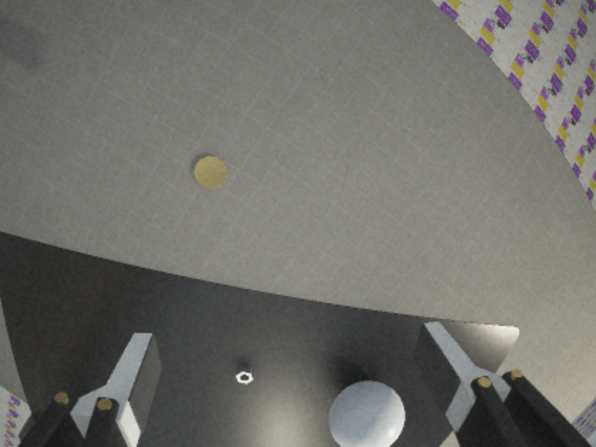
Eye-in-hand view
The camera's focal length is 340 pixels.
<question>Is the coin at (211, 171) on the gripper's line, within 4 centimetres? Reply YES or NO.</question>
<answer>NO</answer>
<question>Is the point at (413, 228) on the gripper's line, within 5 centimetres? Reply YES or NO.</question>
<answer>NO</answer>
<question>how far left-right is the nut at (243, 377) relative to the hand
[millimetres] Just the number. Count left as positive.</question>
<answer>23</answer>
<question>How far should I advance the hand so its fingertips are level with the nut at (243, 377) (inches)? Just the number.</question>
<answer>4.4</answer>
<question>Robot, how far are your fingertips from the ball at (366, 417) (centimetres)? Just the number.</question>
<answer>16.0</answer>
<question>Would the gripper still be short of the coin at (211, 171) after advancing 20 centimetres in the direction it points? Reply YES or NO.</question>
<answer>NO</answer>
